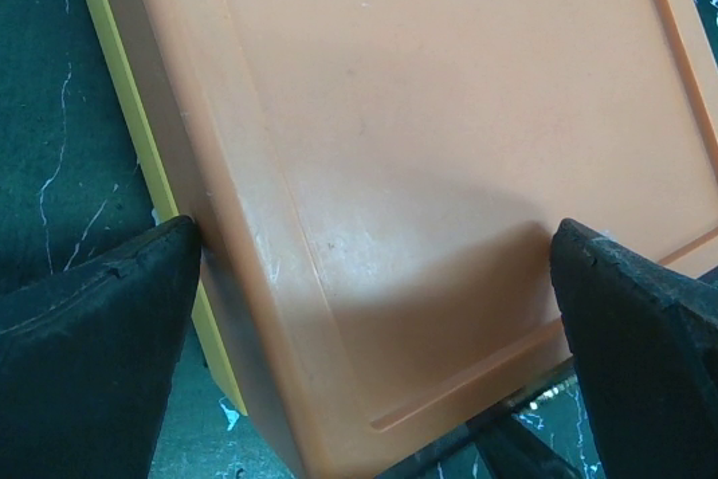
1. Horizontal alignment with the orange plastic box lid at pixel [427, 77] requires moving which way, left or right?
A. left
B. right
B
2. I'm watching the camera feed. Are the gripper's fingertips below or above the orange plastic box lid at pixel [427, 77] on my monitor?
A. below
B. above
A
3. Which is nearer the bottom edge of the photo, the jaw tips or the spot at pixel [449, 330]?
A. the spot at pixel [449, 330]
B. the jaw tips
A
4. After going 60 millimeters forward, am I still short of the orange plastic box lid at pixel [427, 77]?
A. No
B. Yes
A
